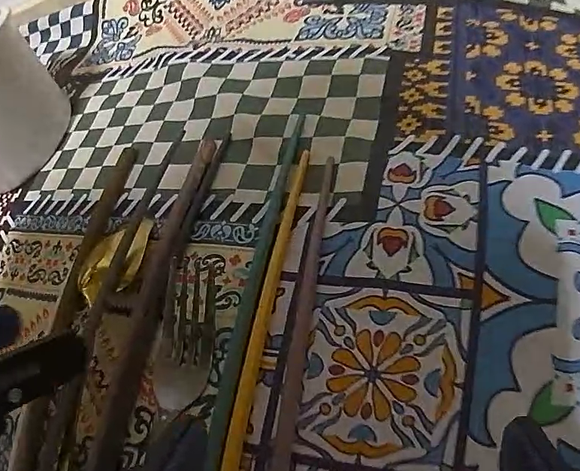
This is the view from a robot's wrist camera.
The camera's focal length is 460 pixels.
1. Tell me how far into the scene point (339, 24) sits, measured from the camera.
~25.7 centimeters
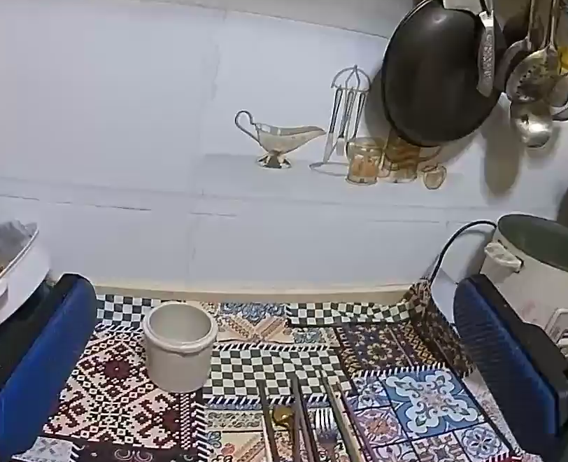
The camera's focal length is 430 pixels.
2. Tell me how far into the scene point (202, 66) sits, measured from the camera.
~53.4 centimeters
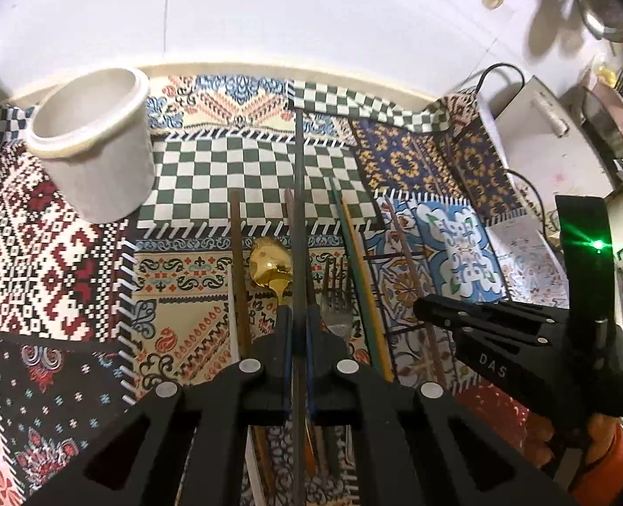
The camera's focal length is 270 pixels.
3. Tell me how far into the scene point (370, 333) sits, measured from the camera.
~19.8 centimeters
